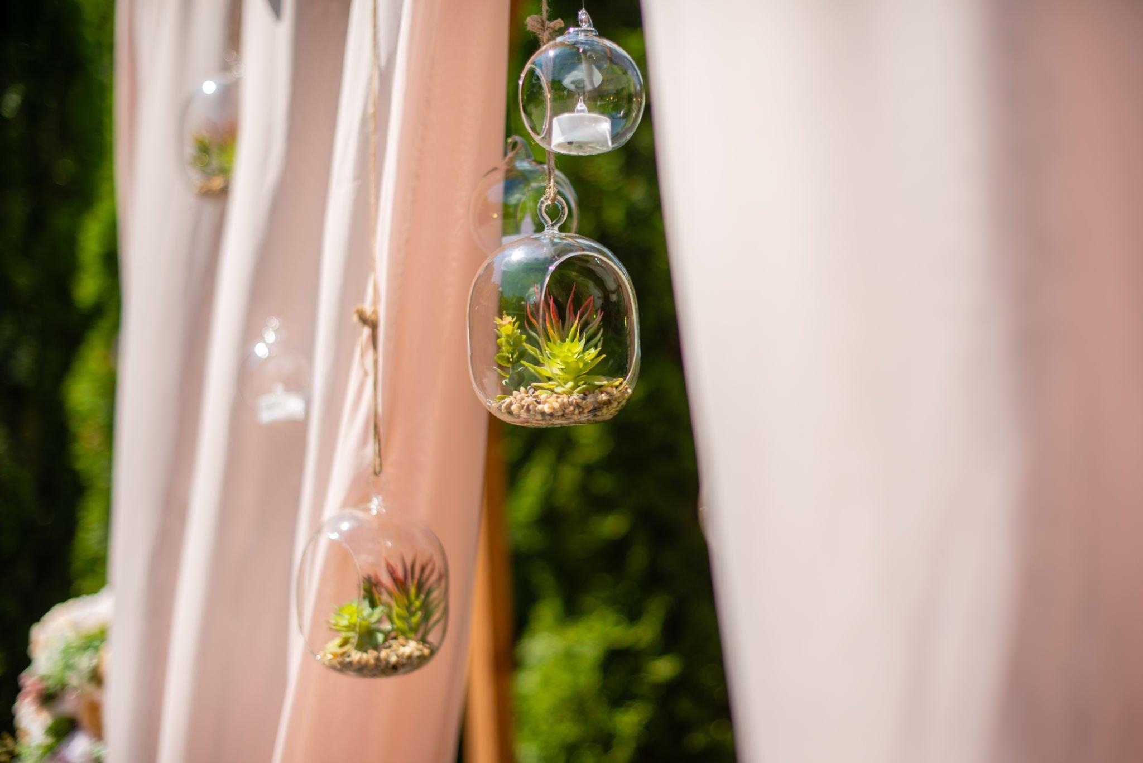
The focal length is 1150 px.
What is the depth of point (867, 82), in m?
0.70
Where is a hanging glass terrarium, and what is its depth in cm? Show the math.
Pixel: (553, 331)
Edge pixels: (558, 198), (558, 425)
Apparent size = 425 − 198 = 227 px
Physical size ≈ 14.0 cm
Distance = focal length × physical size ÷ apparent size = 1150 × 14.0 ÷ 227 = 70.9 cm
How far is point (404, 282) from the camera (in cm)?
94.7
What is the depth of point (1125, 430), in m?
0.66
